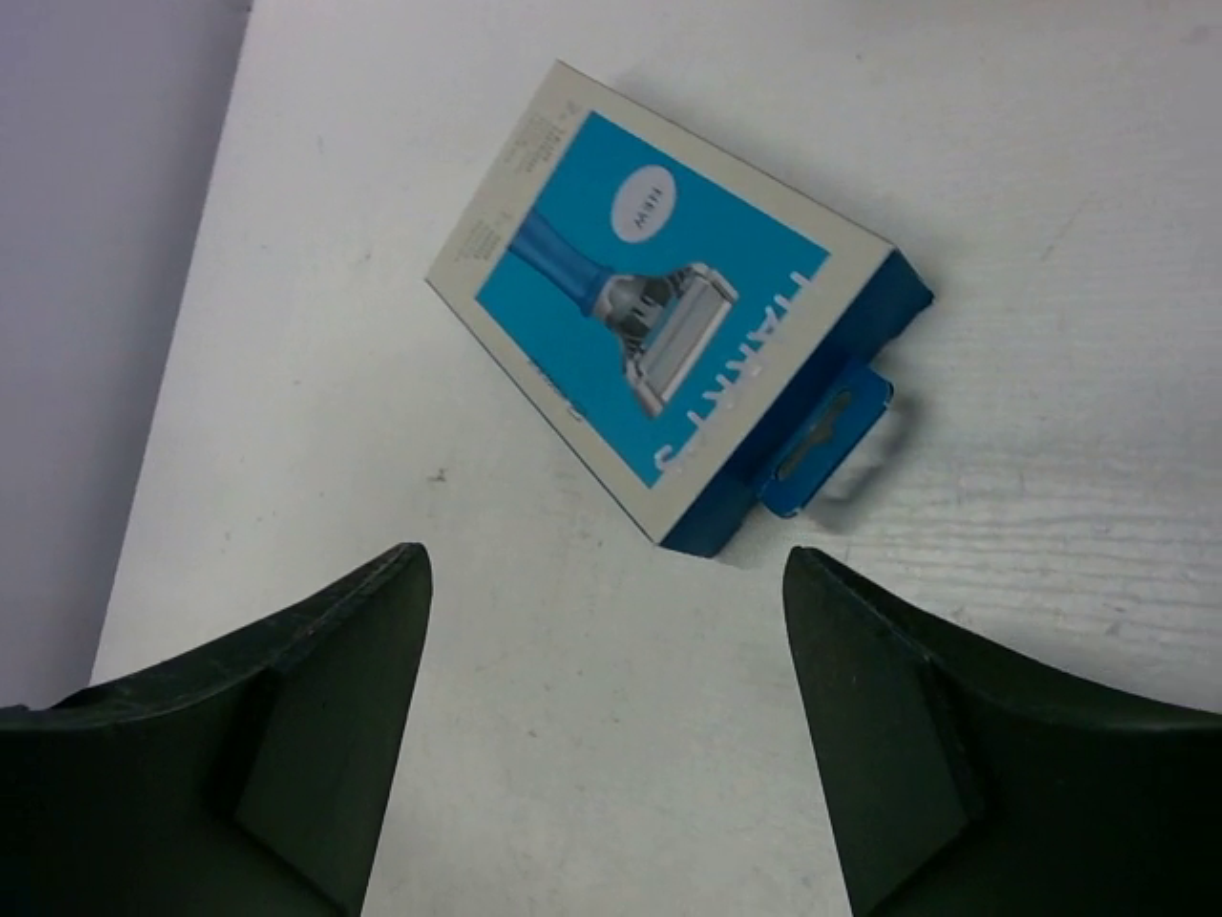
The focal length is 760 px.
[INFO] the light blue razor pack at (x=690, y=316) distance from viewpoint: 24.5 cm
[INFO] the light blue razor pack at (x=690, y=316) breadth: 11.1 cm
